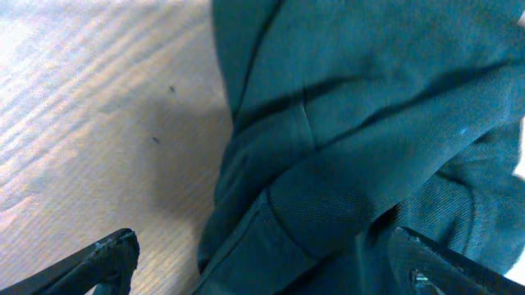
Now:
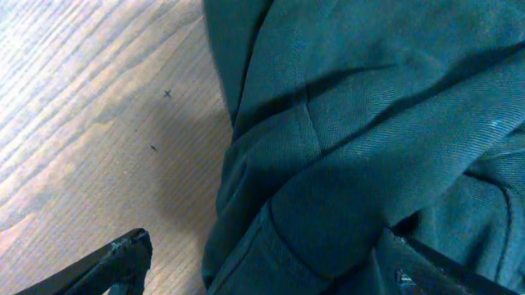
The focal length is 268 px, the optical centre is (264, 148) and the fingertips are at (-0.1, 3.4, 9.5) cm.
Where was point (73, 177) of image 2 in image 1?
[75, 163]
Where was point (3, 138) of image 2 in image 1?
[5, 122]
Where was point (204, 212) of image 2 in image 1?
[201, 202]
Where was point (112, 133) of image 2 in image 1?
[116, 123]
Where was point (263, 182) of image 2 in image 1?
[261, 173]
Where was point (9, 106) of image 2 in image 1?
[13, 92]
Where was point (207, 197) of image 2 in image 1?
[204, 187]
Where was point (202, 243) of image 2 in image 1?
[198, 229]
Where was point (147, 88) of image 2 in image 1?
[153, 83]
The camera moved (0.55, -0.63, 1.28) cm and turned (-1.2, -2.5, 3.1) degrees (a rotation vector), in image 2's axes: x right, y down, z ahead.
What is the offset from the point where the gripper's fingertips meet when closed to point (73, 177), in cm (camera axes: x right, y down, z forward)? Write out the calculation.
Match in image 1: (75, 163)
Lens distortion: small
With the camera's turn undone = (75, 163) rotated by (1.2, 2.5, -3.1) degrees = (93, 167)
Shift in x = 93 - 73 = 20 px
Pixels from centre = 93 - 264 = -171 px
Depth = (focal length * move right - pixels from centre * move ahead) / shift = (268 * 0.55 - (-171) * 1.28) / 20 = (147.4 - (-218.88)) / 20 = 366.28 / 20 = 18.3 cm
Right of the camera ~ -13.2 cm
Down from the camera ~ 2.0 cm
Offset = (right, down, depth) - fingertips = (-13.2, 2.0, 18.3) - (-0.1, 3.4, 9.5) = (-13.1, -1.4, 8.8) cm
Between the fingers? no
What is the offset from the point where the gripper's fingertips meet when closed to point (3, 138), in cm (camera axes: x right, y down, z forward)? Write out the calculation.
Match in image 1: (5, 122)
Lens distortion: small
With the camera's turn undone = (5, 122) rotated by (1.2, 2.5, -3.1) degrees = (25, 131)
Shift in x = 25 - 3 = 22 px
Pixels from centre = 25 - 264 = -239 px
Depth = (focal length * move right - pixels from centre * move ahead) / shift = (268 * 0.55 - (-239) * 1.28) / 22 = (147.4 - (-305.92)) / 22 = 453.32 / 22 = 20.6 cm
Right of the camera ~ -20.3 cm
Down from the camera ~ -0.8 cm
Offset = (right, down, depth) - fingertips = (-20.3, -0.8, 20.6) - (-0.1, 3.4, 9.5) = (-20.2, -4.2, 11.1) cm
Between the fingers? no
